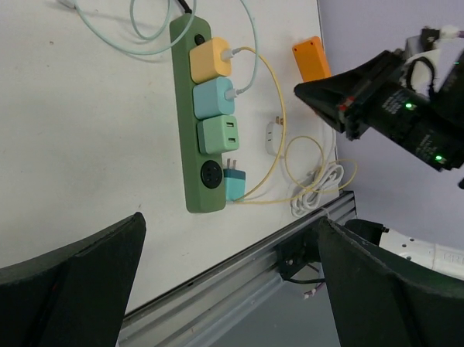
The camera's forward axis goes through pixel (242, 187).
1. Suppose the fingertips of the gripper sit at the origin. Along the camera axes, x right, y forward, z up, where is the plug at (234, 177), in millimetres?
(-6, 277, 32)
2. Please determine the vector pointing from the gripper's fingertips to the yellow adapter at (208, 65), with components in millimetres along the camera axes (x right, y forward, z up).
(-33, 195, 157)
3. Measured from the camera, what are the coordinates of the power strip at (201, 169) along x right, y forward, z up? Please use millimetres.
(-51, 376, 22)
